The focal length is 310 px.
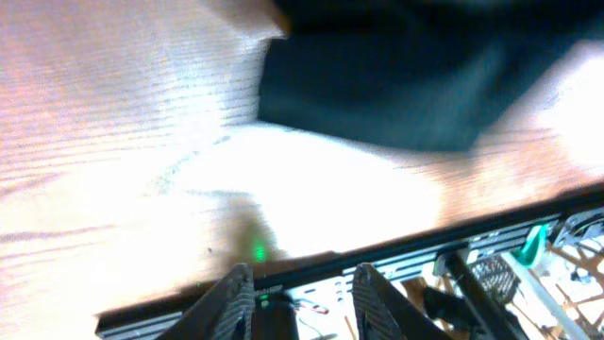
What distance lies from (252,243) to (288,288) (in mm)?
78

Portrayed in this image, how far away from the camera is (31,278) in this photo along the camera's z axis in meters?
0.31

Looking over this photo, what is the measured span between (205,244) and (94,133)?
15.4cm

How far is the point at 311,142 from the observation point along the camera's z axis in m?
0.28

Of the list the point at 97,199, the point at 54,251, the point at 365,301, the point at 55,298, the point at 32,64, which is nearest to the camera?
the point at 365,301

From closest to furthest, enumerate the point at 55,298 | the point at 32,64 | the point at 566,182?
the point at 32,64 < the point at 55,298 < the point at 566,182

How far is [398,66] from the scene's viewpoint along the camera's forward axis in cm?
24.0

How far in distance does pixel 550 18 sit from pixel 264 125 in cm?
25.4

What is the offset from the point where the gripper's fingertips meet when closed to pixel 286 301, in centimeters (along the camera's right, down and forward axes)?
(-2.2, 13.0, 28.6)

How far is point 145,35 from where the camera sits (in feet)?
0.67

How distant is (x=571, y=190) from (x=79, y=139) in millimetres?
561

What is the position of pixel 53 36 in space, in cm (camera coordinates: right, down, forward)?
(-16.2, -8.6, 19.5)

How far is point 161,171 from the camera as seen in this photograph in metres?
0.27

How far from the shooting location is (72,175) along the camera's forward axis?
25.4 cm

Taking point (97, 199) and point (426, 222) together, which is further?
point (426, 222)

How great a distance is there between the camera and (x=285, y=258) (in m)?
0.37

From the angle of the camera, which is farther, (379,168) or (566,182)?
(566,182)

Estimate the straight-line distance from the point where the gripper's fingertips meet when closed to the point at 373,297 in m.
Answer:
0.03

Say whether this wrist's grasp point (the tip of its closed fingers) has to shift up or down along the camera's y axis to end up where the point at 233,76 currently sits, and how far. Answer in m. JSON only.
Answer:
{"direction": "up", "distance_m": 0.105}

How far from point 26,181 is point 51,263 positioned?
0.345 feet

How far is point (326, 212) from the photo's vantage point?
338mm

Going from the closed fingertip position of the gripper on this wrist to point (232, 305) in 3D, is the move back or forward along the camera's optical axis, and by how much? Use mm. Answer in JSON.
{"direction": "back", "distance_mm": 25}

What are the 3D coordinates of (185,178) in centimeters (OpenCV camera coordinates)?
(-10.8, 0.8, 27.8)

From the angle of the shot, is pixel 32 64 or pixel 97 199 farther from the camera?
pixel 97 199

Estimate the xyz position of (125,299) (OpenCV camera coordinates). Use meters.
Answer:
(-0.212, 0.154, 0.360)

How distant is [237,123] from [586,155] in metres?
0.41

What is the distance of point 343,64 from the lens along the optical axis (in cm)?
23.4
